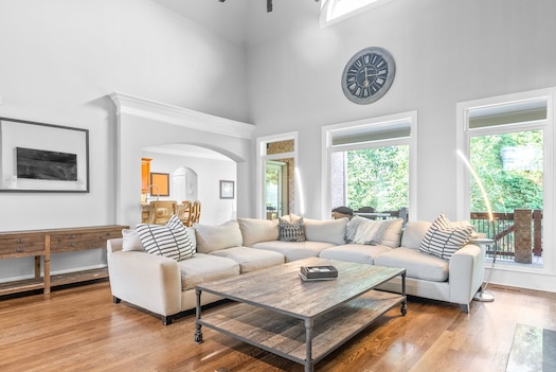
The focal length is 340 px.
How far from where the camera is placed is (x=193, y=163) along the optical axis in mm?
10280

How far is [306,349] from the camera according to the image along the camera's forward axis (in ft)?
6.44

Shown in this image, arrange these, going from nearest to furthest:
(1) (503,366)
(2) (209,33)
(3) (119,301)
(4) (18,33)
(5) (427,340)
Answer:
(1) (503,366) → (5) (427,340) → (3) (119,301) → (4) (18,33) → (2) (209,33)

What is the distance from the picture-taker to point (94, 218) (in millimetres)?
4939

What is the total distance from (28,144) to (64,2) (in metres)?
2.00

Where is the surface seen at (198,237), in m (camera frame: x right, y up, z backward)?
(-0.97, -0.64, -4.15)

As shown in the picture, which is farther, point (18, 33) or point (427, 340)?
point (18, 33)

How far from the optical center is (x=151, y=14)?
18.7 ft

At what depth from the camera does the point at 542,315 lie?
3.12m

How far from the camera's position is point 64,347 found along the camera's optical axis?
2.53 meters

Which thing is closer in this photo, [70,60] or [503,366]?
[503,366]

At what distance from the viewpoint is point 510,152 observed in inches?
168

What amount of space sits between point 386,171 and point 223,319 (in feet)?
12.3

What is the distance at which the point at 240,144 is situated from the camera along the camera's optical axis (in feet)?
23.0

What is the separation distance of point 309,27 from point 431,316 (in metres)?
5.19

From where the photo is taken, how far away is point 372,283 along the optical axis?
2.68 metres

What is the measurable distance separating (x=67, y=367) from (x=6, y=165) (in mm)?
3106

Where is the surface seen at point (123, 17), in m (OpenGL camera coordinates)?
(-2.37, 2.57, -5.32)

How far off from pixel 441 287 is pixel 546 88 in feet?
8.93

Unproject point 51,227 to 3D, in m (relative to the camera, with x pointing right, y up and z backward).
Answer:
(-3.00, -0.55, -4.52)

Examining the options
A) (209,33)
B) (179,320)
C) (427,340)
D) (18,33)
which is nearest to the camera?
(427,340)

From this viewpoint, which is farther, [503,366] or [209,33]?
[209,33]

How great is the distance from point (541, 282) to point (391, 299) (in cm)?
228
